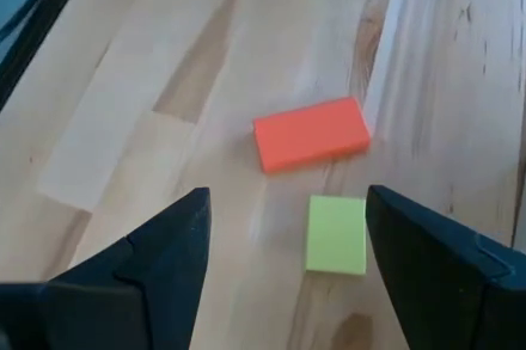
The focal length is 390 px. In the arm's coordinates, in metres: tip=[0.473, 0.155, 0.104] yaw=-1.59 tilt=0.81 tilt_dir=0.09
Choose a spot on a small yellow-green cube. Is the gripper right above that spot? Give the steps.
Small yellow-green cube: at (335, 233)
Going straight down, the gripper lands at: (297, 257)
Gap right in the image ≈ 0.019 m
Gap up in the image ≈ 0.008 m
Image right, in the arm's axes = (cos(yaw), sin(yaw)) = (cos(-1.59), sin(-1.59)) = (-0.019, -1.000)
Image up, in the arm's axes = (-sin(yaw), cos(yaw)) = (1.000, -0.019)
Move = gap right × image right + gap up × image up = 0.019 × (-0.019, -1.000) + 0.008 × (1.000, -0.019) = (0.008, -0.019) m
Goal = tip + move = (0.473, 0.155) + (0.008, -0.019) = (0.481, 0.136) m
Distance to move = √(0.008² + (-0.019)²) = 0.021 m
Lined up (within 0.02 m)? 0.021 ≥ 0.02, so no
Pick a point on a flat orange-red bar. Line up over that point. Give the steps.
Flat orange-red bar: at (311, 135)
Going straight down, the gripper lands at: (297, 257)
Gap right in the image ≈ 0.010 m
Gap up in the image ≈ 0.062 m
Image right, in the arm's axes = (cos(yaw), sin(yaw)) = (cos(-1.59), sin(-1.59)) = (-0.019, -1.000)
Image up, in the arm's axes = (-sin(yaw), cos(yaw)) = (1.000, -0.019)
Move = gap right × image right + gap up × image up = 0.010 × (-0.019, -1.000) + 0.062 × (1.000, -0.019) = (0.062, -0.011) m
Goal = tip + move = (0.473, 0.155) + (0.062, -0.011) = (0.535, 0.144) m
Distance to move = √(0.062² + (-0.011)²) = 0.063 m
Lined up already (within 0.02 m)? 0.063 ≥ 0.02, so no
